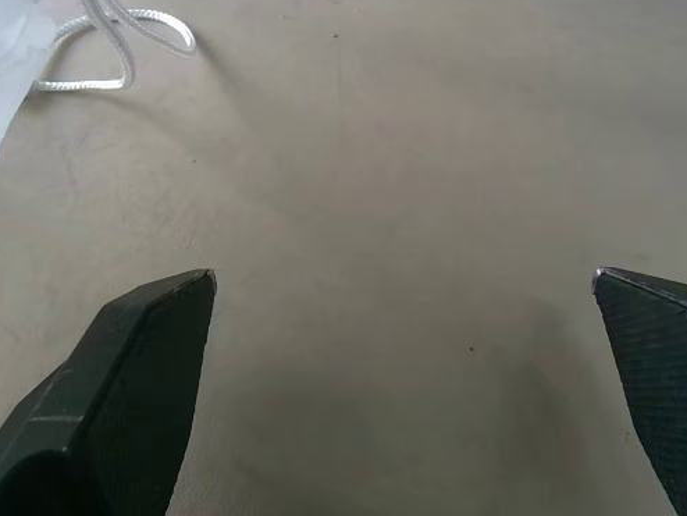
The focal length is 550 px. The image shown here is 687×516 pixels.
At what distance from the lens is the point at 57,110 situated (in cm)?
15.0

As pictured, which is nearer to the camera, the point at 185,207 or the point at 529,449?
the point at 529,449

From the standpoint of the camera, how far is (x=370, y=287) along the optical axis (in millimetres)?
120

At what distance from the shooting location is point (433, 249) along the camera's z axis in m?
0.126

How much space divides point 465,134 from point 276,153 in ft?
0.171

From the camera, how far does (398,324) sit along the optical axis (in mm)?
114

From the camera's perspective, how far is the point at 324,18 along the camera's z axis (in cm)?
18.1

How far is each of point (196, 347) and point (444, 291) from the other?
0.056m

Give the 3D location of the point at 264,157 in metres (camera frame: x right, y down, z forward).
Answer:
(-0.020, -0.026, 0.143)

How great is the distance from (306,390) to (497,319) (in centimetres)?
4.2

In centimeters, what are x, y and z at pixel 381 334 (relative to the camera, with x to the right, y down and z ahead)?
(0.8, 1.6, 11.3)

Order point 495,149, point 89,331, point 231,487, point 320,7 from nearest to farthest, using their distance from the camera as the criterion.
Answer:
point 89,331 → point 231,487 → point 495,149 → point 320,7

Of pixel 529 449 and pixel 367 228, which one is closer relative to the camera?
pixel 529 449

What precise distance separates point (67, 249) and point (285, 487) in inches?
2.86

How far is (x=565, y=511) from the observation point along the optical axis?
9.0cm

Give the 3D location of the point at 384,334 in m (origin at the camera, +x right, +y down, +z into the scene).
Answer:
(0.009, 0.016, 0.113)

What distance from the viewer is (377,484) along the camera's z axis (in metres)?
0.094

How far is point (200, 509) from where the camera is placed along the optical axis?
0.088 m

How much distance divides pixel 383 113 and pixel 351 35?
0.127ft

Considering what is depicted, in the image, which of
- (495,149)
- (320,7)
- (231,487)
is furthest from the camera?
(320,7)

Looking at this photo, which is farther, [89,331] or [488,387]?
[488,387]

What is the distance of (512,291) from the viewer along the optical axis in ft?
0.386

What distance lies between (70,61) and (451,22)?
0.395 ft
